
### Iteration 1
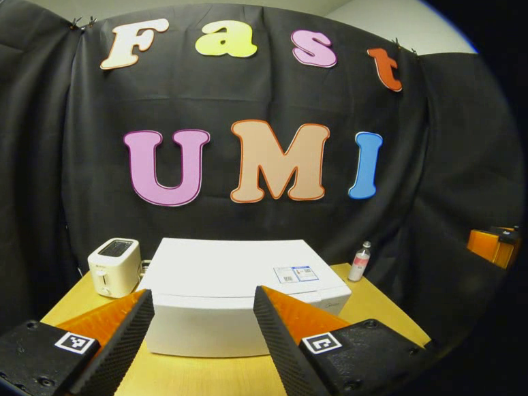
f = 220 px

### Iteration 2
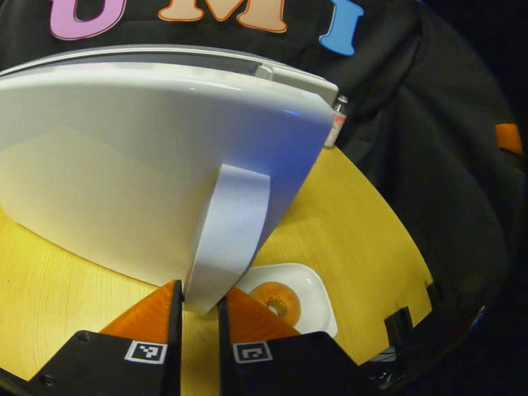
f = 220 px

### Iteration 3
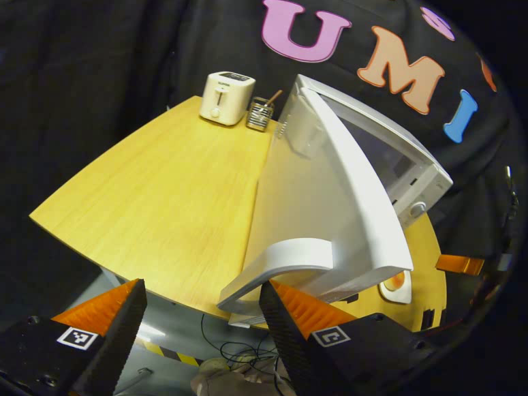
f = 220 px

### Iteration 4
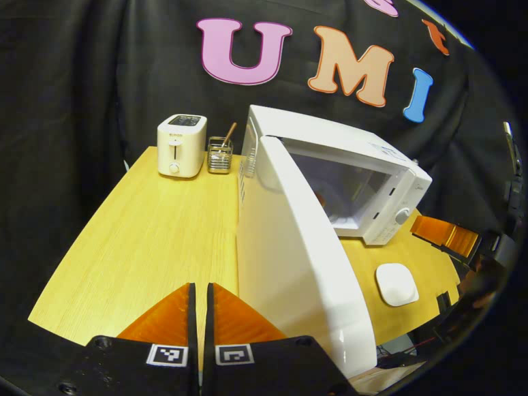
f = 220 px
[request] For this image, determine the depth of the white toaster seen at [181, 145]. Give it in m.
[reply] 0.520
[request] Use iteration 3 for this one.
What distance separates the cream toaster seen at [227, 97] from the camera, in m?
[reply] 0.552
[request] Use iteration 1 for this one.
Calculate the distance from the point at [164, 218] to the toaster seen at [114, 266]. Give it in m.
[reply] 0.269
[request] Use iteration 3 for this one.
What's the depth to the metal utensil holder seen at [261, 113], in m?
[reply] 0.669
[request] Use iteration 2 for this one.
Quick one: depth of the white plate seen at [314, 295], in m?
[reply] 0.245
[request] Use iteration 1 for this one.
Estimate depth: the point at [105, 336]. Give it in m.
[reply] 0.062
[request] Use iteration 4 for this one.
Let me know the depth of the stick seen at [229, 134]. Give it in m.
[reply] 0.688
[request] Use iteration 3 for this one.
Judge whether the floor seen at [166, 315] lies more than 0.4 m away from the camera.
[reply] yes
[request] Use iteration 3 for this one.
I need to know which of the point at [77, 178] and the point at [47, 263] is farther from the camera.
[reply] point at [47, 263]
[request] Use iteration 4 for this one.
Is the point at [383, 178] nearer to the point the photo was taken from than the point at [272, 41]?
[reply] yes
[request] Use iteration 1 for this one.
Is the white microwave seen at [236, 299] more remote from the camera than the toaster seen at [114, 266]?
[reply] no
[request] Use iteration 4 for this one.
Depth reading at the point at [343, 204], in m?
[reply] 0.559
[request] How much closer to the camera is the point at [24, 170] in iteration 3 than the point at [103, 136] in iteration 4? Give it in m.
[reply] 0.318
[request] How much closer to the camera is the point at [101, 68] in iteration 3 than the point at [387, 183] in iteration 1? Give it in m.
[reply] 0.481
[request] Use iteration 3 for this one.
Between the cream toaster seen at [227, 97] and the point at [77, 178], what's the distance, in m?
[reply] 0.460
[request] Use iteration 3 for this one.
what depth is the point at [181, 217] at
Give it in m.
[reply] 0.326
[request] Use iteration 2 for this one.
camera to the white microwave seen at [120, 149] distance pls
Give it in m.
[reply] 0.078
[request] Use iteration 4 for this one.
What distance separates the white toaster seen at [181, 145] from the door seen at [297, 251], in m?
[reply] 0.477
